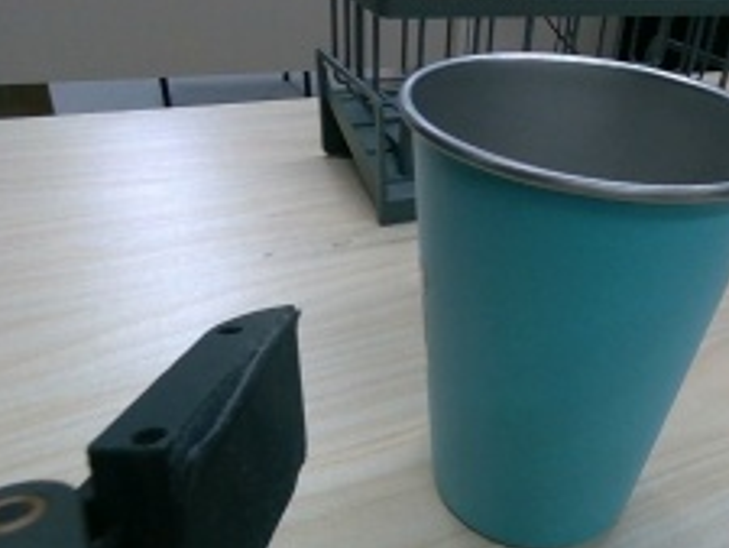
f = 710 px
**What's the distance to the point at (555, 160) from the camera position, in cm?**
19.2

**Can you see the cup? (yes/no)**
yes

**Where along the depth axis is the point at (30, 377), counting from the camera, in cm?**
24.8

